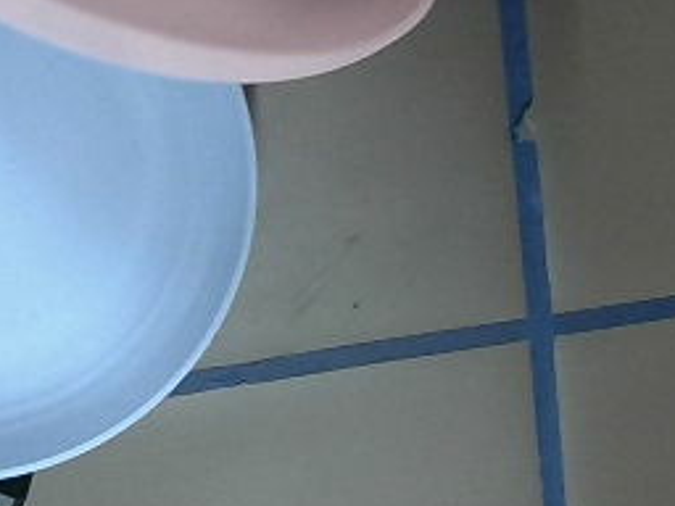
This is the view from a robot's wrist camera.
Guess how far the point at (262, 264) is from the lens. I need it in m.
Roughly 0.474 meters
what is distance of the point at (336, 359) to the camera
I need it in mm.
Roughly 492 millimeters
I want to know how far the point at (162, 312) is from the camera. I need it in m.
Roughly 0.419 meters
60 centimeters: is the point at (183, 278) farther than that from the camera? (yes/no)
No
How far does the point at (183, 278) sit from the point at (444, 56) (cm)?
Roughly 12.9 centimeters
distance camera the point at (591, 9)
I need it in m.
Roughly 0.458 meters
